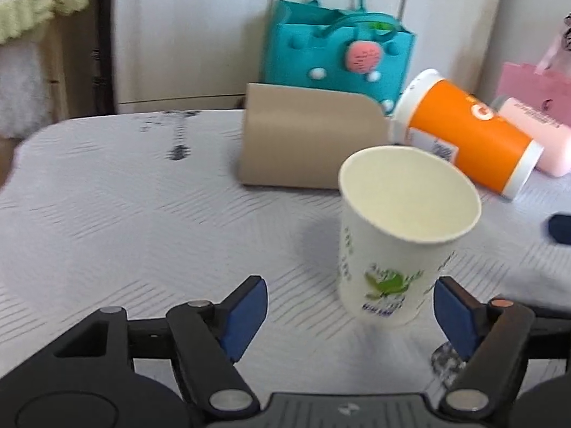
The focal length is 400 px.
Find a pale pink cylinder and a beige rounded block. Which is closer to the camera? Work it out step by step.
Pale pink cylinder: pixel (547, 135), depth: about 40.1 cm
Beige rounded block: pixel (307, 140), depth: about 27.1 cm
Compare the depths: 27.1 < 40.1
Closer to the camera: beige rounded block
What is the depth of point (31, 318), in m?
0.159
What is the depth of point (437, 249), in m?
0.165
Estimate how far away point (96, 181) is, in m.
0.265
